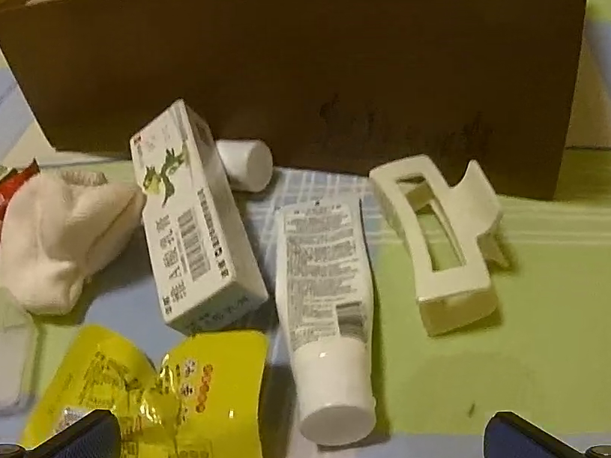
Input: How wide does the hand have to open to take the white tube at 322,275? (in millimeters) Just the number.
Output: 35
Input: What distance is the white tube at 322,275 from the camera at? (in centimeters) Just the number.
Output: 24.9
